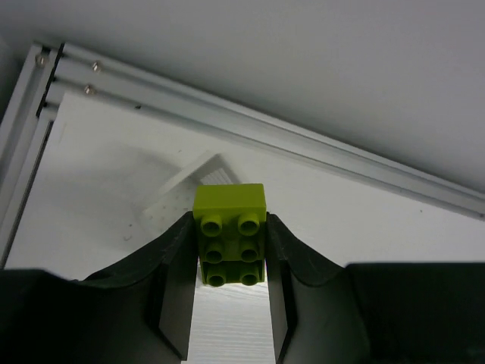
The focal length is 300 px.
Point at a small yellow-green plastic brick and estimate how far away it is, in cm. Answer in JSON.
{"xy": [229, 211], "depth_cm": 13.0}
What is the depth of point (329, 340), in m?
0.050
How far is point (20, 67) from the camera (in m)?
0.365
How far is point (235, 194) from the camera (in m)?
0.138
